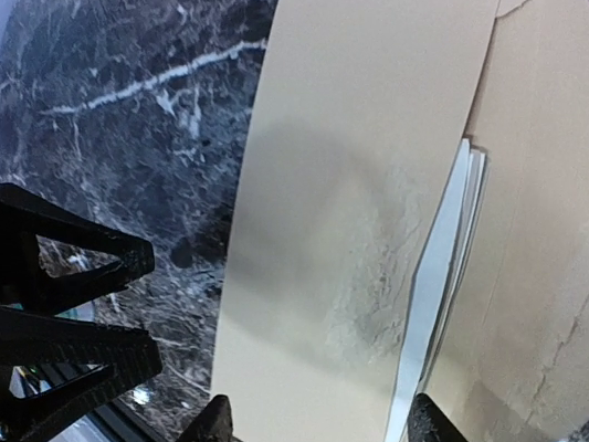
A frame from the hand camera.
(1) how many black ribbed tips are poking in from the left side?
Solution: two of them
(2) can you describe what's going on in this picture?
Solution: a flat tan piece that looks like cardboard or thick paper lies over a dark marbled surface with white veins. some thin white sheets or flaps stick up along a gap in it, and there's a scuffed, wrinkled patch beside them. black gripper parts reach in from the left and bottom edges.
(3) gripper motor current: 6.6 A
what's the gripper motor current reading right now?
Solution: the gripper motor current is reading 6.6 A.
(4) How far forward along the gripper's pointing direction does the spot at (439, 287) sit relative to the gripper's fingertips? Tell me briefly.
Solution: 3.9 centimetres along the approach axis.
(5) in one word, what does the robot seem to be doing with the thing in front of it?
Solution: handling
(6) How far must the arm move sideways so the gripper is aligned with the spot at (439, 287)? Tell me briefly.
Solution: Around 4.0 centimetres right.
